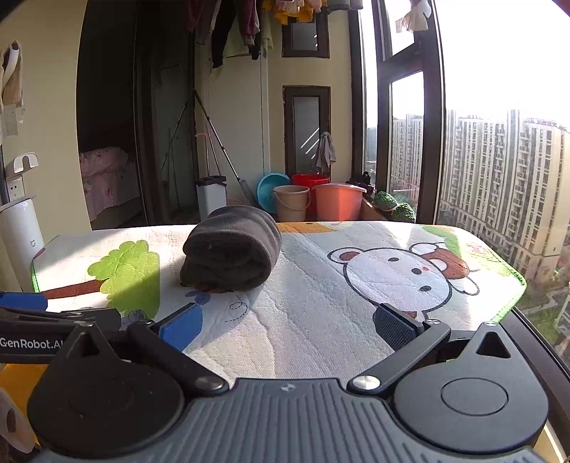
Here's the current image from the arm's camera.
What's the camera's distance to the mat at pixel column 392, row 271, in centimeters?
That's 36.9 centimeters.
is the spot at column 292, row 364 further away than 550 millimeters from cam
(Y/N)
N.
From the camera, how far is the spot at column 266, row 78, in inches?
Around 80.3 inches.
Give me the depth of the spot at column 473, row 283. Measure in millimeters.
Maybe 331 millimeters.
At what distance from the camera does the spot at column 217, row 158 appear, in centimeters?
It's 225.7 centimeters away.
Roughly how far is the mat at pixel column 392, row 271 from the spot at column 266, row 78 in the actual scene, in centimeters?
roughly 227.8 centimeters
